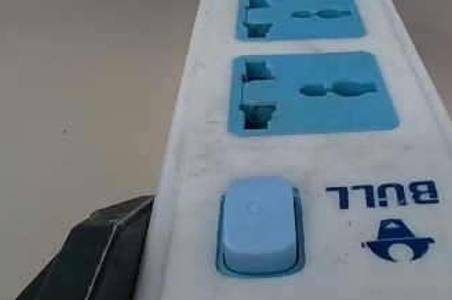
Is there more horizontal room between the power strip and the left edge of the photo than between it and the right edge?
Yes

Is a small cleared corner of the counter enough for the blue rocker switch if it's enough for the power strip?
Yes

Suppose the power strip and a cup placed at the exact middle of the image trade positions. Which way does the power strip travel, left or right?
Left

